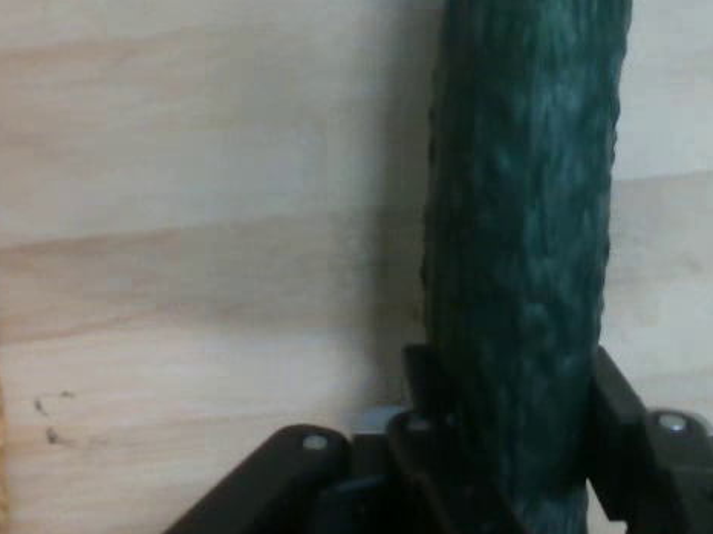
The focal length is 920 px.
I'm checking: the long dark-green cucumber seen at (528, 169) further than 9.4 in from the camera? nope
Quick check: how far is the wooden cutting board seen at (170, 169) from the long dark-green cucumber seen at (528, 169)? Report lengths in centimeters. Best guess: 11.0 cm.
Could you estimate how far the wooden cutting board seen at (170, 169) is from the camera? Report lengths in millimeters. 231 mm from the camera.
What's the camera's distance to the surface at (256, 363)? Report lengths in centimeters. 23.4 cm.
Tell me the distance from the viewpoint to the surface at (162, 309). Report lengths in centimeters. Looks like 23.3 cm.
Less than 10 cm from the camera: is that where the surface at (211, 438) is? nope
